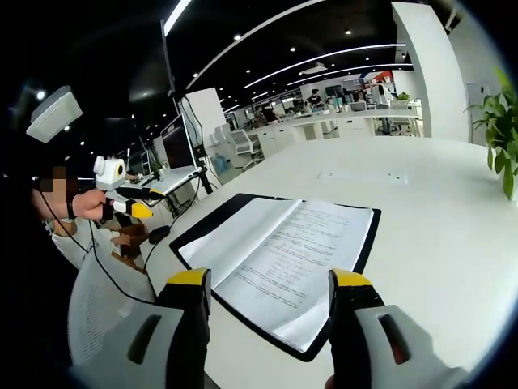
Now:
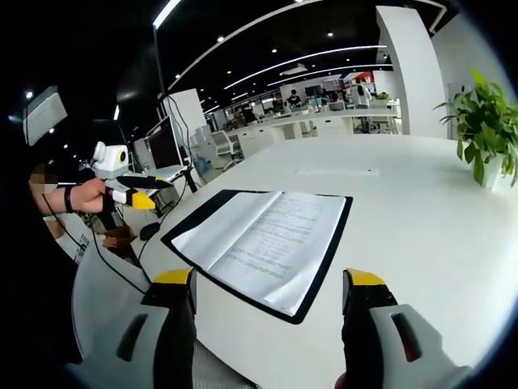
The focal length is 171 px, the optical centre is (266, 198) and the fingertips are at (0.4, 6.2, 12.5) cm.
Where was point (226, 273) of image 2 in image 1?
[233, 296]
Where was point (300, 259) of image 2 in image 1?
[319, 286]
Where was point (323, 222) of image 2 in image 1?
[348, 240]
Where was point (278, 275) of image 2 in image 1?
[291, 304]
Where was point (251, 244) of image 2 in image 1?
[263, 263]
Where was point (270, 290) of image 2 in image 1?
[282, 322]
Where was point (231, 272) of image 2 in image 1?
[238, 295]
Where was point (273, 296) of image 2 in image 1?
[284, 329]
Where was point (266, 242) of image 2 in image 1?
[281, 262]
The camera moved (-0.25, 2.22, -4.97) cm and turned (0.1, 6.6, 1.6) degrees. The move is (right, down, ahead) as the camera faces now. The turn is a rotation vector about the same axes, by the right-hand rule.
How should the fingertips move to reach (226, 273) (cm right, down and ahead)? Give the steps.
Match in image 1: (233, 296)
Lens distortion: too large to triangulate
Depth ≈ 28.0 cm
Right of the camera ≈ -7.2 cm
Down from the camera ≈ 13.4 cm
From the fingertips = (right, down, depth) − fingertips = (-7.2, 13.4, 28.0) − (0.4, 6.2, 12.5) = (-7.6, 7.2, 15.5) cm
Would closing now pinch that exact spot? no
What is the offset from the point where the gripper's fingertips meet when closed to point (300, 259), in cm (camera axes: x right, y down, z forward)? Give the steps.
Match in image 1: (319, 286)
Lens distortion: too large to triangulate
Depth ≈ 26.8 cm
Right of the camera ≈ 5.6 cm
Down from the camera ≈ 10.1 cm
From the fingertips = (right, down, depth) − fingertips = (5.6, 10.1, 26.8) − (0.4, 6.2, 12.5) = (5.2, 3.9, 14.3) cm
Would closing now pinch that exact spot? no
